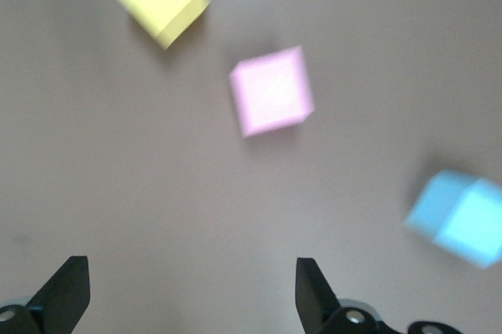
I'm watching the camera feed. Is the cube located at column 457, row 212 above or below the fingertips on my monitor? above
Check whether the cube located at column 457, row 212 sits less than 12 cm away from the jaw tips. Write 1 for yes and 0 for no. 0
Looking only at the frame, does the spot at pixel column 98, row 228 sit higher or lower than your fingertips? higher
